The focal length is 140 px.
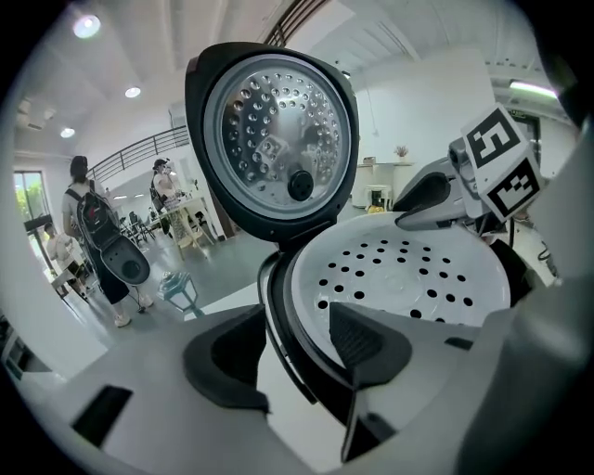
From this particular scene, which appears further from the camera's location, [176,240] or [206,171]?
[176,240]

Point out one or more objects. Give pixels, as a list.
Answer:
- tray (407, 270)

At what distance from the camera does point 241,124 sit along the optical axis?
0.411ft

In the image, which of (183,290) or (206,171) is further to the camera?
(183,290)

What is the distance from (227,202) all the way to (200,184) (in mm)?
2129

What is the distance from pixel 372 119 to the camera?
5.971 feet

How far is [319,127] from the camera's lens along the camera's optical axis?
18.2 cm

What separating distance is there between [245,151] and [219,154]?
3.1cm

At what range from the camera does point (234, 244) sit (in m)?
1.907

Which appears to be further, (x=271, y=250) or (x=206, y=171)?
(x=271, y=250)

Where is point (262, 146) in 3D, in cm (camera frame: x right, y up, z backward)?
(-4.3, 10.9, -15.0)

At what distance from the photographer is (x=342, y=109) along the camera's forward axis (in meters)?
0.181

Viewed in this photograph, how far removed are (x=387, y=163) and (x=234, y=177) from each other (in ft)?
7.965

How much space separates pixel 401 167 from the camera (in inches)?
62.34

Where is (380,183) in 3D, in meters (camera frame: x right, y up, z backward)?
(1.366, 0.870, -2.044)

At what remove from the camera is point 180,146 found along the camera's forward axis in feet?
10.851

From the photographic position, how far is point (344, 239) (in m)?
0.174

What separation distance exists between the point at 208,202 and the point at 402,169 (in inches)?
110.50
